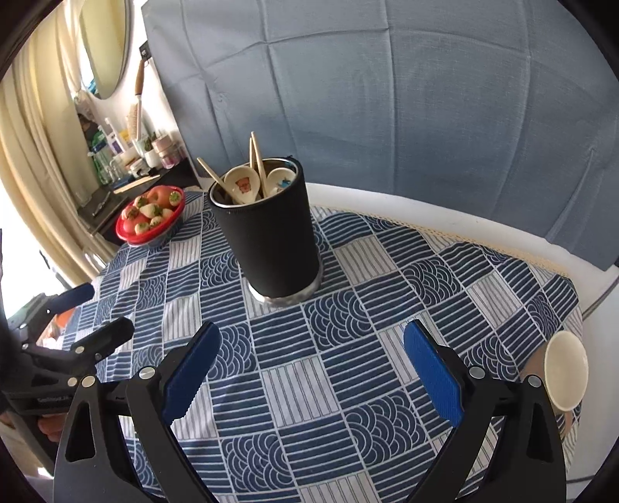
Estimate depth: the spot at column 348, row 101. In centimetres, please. Roughly 32.4 cm from the viewpoint.
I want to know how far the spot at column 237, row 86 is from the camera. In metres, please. Approximately 0.375 m.
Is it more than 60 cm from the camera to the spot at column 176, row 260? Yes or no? No
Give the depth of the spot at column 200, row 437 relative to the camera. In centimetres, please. The camera is 20.3 cm from the spot at column 200, row 437.
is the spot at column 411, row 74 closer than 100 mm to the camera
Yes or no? No
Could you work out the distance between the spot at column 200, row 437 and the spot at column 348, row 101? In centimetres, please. That's roughly 52.3 cm.
